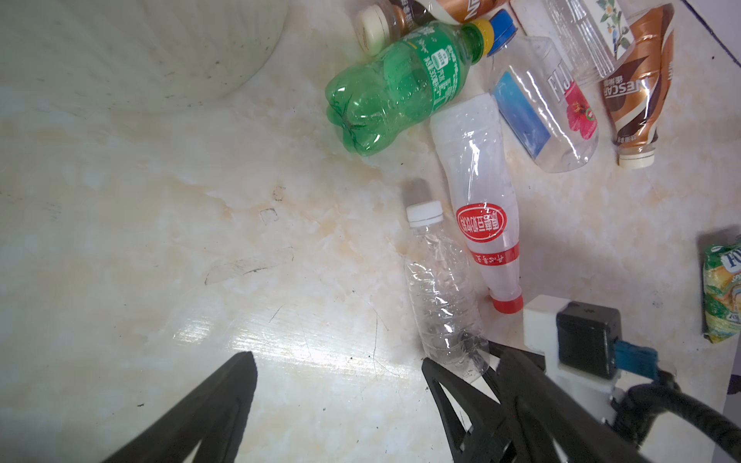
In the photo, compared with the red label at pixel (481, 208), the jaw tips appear lower.
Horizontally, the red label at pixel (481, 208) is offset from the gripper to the right.
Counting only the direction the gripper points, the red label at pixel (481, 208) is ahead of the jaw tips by 14.5 cm.
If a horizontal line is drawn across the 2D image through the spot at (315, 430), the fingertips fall above it.
